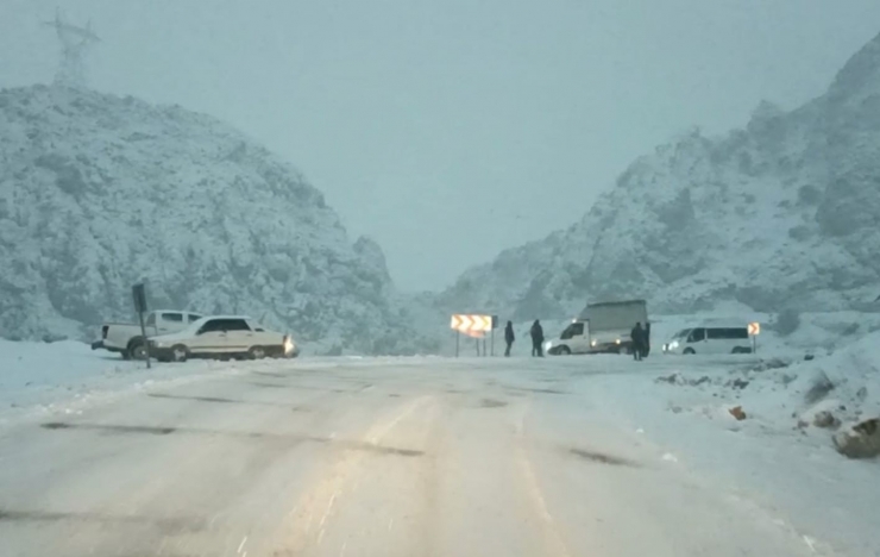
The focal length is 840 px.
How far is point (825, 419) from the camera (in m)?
11.156
